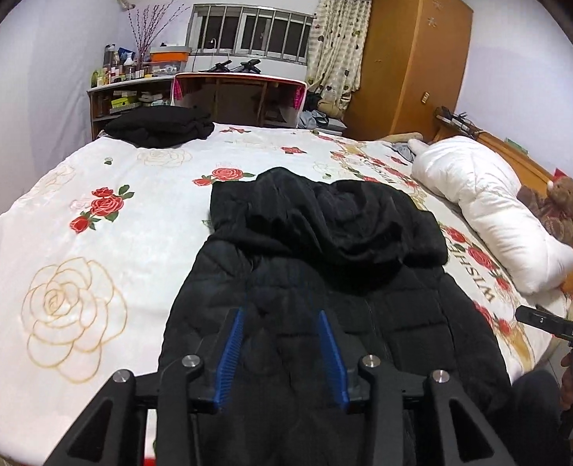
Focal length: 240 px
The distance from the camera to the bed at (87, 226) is thirty-three centimetres.
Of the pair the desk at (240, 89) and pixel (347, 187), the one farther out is the desk at (240, 89).
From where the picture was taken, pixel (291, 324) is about twenty-five centimetres away.
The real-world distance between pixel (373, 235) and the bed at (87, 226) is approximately forty-eight centimetres.
